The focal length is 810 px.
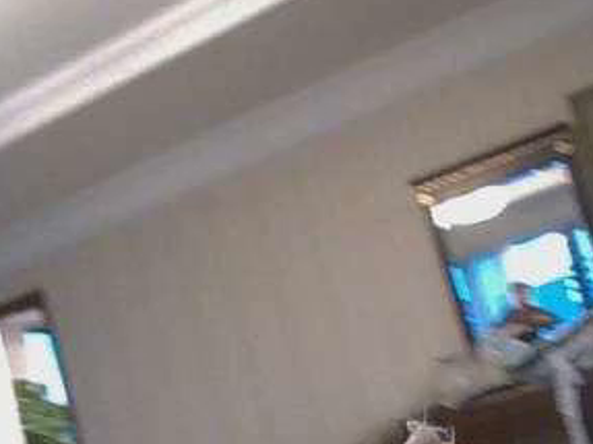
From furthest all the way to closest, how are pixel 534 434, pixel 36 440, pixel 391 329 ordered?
pixel 36 440
pixel 391 329
pixel 534 434

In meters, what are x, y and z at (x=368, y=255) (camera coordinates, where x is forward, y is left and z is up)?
(3.901, -0.354, -0.164)

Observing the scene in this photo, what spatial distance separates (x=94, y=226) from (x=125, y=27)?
5.704 feet

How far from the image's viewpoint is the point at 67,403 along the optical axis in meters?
4.72

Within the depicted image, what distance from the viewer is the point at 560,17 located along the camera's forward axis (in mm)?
3549

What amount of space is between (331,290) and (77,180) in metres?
1.46

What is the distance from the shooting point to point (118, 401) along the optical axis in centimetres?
453.0

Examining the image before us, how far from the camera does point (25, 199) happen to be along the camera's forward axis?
172.43 inches

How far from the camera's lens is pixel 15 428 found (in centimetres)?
494.5

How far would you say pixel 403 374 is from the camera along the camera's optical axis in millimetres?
3792

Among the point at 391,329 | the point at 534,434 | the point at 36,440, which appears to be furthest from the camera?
the point at 36,440

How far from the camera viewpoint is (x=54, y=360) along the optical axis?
4761mm

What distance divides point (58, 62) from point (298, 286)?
5.040 ft

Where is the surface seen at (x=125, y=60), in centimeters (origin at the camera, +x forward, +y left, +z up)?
(327.0, 65.9, 62.1)

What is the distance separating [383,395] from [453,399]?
0.64 metres

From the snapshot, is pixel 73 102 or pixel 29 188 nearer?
pixel 73 102

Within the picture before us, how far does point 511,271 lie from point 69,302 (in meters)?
2.54

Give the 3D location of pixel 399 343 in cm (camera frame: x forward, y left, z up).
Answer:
(381.0, -49.7, -58.5)

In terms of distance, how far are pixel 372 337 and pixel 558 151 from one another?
122.8cm

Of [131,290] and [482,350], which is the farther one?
[131,290]

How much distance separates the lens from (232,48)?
330.8 cm

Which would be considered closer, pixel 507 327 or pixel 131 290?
pixel 507 327

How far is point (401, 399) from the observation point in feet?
12.44
